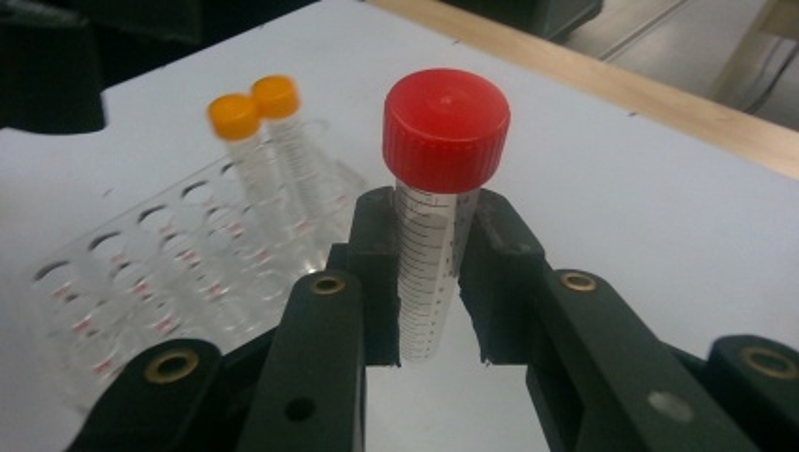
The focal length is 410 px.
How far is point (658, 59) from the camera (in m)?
1.709
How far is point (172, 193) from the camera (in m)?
0.217
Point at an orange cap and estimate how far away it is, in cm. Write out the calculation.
Location: (276, 95)
Endpoints: (258, 104), (294, 88)
Size in the image = √((294 − 258)² + (104 − 88)²) = 39 px
Physical size ≈ 1.8 cm
Depth = focal length × physical size ÷ size in the image = 410 × 1.8 ÷ 39 = 18.9 cm
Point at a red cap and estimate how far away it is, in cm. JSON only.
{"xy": [447, 112], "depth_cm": 6.1}
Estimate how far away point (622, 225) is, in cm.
28.2
